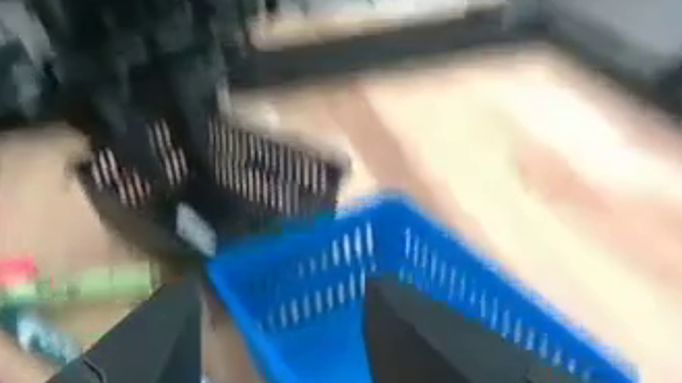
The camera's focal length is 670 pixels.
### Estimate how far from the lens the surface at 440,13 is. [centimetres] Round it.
71

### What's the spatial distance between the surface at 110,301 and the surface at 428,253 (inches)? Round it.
7

